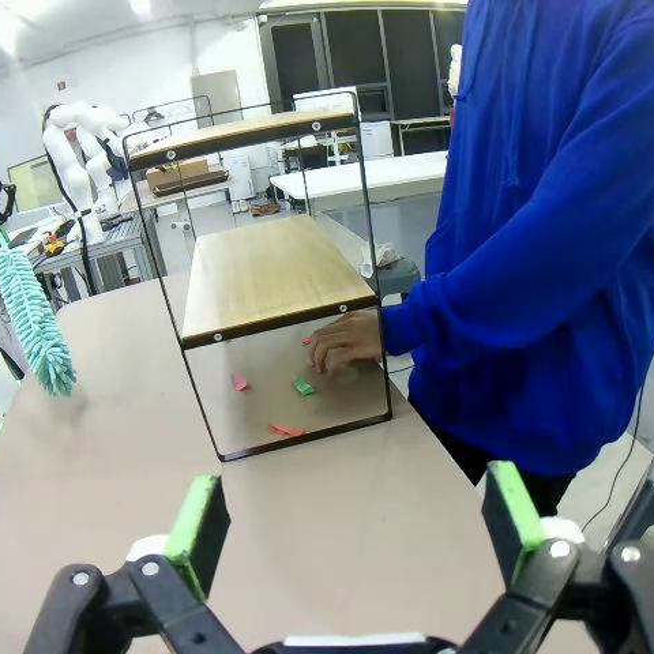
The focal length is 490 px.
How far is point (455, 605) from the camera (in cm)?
34.6
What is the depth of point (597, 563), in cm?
9.1
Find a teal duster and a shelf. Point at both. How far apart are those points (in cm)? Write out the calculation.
Teal duster: pixel (32, 320), depth ≈ 64.7 cm
Shelf: pixel (259, 273), depth ≈ 59.7 cm
Offset in the image plane ≈ 37.1 cm
Depth offset = 64.7 - 59.7 = 5.0 cm
Straight-line distance = sqrt(offset in the image plane^2 + depth offset^2) = sqrt(37.1^2 + 5.0^2) = 37.4 cm
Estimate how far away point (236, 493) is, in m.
0.496
